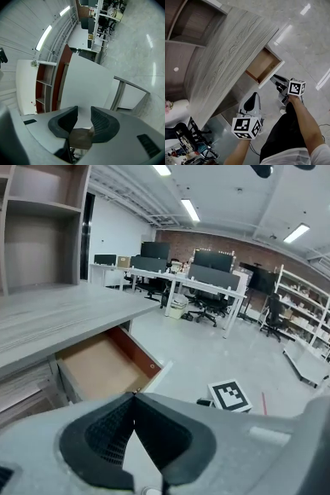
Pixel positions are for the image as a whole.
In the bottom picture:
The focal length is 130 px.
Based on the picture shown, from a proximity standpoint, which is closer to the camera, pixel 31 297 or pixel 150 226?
pixel 31 297

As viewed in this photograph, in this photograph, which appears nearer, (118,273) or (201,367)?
(201,367)

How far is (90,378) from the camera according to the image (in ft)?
0.775

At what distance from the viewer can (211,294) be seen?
2.729 meters

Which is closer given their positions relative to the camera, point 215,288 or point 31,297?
point 31,297

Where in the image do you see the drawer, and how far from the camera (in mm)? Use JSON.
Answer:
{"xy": [104, 366], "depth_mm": 278}

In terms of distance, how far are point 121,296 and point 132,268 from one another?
251.3 cm

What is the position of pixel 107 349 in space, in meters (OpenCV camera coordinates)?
(-0.152, 0.053, 0.315)

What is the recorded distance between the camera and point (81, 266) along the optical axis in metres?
2.775

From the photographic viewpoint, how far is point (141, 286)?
2842 millimetres

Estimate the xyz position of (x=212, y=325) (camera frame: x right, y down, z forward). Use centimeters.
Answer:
(104.3, -9.1, 283.4)

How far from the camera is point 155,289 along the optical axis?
283.2cm

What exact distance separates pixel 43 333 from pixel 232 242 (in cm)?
584.3

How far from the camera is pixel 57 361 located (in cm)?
16.3

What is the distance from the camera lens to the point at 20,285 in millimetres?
268

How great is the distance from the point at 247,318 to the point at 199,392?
4.324 meters

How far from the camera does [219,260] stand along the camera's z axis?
1974 millimetres

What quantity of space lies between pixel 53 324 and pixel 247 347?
2.771 metres
